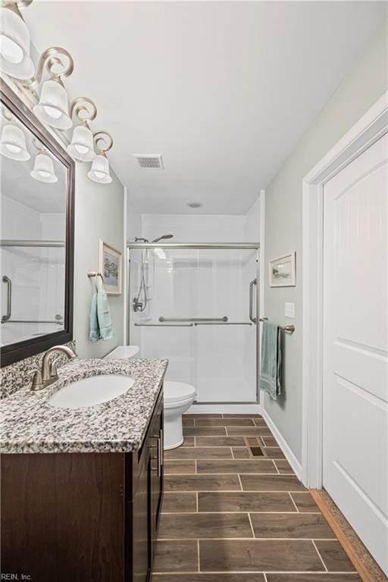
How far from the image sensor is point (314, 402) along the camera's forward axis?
6.05 feet

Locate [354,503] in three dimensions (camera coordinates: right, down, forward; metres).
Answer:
(0.83, 1.10, 1.49)

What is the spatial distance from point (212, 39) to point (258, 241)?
2.10 metres

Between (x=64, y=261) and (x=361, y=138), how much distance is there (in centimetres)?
156

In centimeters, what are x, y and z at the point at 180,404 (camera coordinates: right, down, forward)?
(-10, 89, 226)

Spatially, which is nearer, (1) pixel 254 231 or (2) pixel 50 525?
(2) pixel 50 525

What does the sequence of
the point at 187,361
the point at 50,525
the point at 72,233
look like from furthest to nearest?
the point at 187,361
the point at 72,233
the point at 50,525

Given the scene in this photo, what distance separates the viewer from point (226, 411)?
3.04 m

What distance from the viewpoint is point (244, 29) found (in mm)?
1176

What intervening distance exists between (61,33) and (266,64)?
0.92 metres

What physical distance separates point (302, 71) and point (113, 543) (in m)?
1.99

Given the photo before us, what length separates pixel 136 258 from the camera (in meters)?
3.21

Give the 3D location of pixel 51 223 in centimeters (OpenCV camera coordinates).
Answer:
(-69, -33, 138)

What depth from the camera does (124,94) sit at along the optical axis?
158 cm

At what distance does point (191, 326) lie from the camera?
341 centimetres

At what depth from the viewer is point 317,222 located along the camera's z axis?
184 cm

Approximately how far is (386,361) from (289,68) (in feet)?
4.70

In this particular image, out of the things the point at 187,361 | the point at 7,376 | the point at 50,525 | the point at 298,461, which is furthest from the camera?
the point at 187,361

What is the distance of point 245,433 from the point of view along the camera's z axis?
8.43ft

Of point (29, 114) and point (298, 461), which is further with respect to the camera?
point (298, 461)

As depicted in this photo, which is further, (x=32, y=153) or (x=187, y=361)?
(x=187, y=361)

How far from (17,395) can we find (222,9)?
163 cm

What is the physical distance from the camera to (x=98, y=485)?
2.46ft
